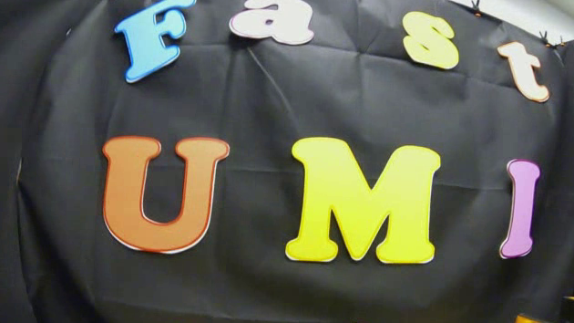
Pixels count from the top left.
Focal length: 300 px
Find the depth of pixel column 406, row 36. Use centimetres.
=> Looks like 74 cm.
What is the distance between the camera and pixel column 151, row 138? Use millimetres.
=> Roughly 635 mm.
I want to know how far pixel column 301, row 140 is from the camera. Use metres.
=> Depth: 0.63 m.
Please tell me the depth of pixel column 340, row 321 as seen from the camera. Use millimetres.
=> Close to 540 mm.
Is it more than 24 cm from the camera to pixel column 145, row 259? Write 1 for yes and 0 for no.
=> 1
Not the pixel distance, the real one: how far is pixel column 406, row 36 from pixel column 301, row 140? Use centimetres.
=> They're about 51 cm apart.
